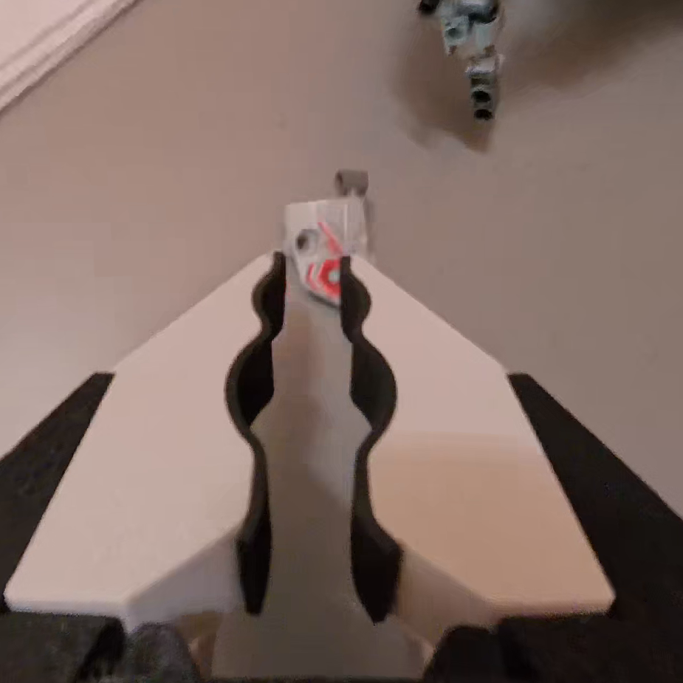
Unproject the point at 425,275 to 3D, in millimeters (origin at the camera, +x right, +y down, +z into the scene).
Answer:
(27, -22, 196)

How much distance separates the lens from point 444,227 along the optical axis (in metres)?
0.20

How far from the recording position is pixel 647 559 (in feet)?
0.23

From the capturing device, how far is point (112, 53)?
0.620 feet

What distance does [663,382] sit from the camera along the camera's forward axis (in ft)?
0.68

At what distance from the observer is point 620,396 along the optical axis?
0.20 meters

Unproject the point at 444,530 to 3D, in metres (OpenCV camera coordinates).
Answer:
(0.012, 0.023, 0.073)

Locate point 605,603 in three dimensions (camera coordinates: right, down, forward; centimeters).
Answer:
(2.8, 2.8, 6.6)

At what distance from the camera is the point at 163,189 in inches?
7.18

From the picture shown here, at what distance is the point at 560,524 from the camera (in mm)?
74

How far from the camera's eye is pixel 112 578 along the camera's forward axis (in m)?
0.07

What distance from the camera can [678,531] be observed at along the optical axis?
74 millimetres
